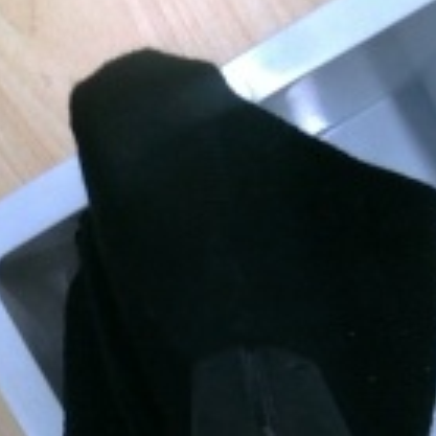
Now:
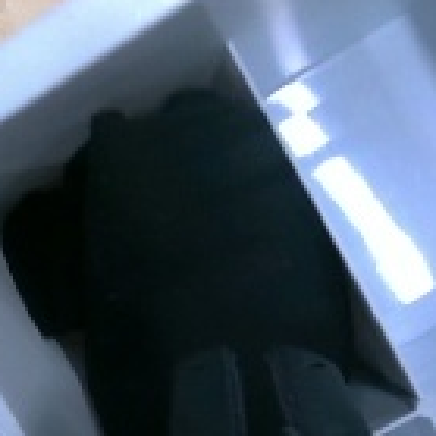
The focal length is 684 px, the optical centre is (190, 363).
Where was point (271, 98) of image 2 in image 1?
hidden
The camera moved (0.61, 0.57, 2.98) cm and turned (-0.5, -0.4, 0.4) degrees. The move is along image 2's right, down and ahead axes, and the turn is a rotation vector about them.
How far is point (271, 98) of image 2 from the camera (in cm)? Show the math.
Match in image 1: hidden, so can't triangulate
Depth ≈ 16.9 cm
